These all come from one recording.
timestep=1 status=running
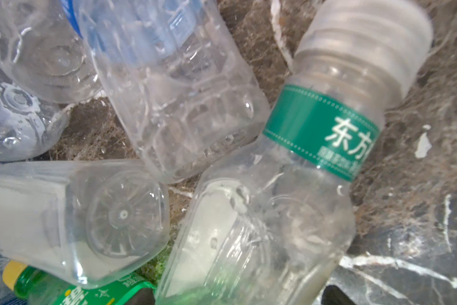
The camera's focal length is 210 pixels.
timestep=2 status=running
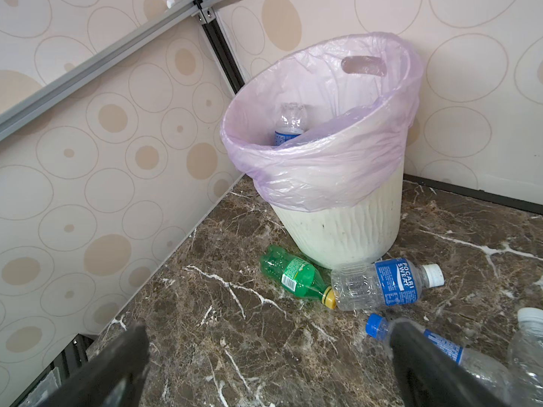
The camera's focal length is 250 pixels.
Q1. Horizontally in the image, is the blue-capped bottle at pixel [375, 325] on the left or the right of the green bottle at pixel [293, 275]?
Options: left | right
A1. right

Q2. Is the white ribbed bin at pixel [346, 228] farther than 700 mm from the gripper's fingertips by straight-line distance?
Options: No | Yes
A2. No

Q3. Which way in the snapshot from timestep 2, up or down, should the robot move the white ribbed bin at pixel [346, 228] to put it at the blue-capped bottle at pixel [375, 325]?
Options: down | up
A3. down

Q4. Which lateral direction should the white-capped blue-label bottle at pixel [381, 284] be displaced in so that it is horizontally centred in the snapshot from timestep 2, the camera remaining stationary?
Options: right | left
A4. left

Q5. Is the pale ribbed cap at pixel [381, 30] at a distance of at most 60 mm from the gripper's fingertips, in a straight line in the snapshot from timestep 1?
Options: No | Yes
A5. No

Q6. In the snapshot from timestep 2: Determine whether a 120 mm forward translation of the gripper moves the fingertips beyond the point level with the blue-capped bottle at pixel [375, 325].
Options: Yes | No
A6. No

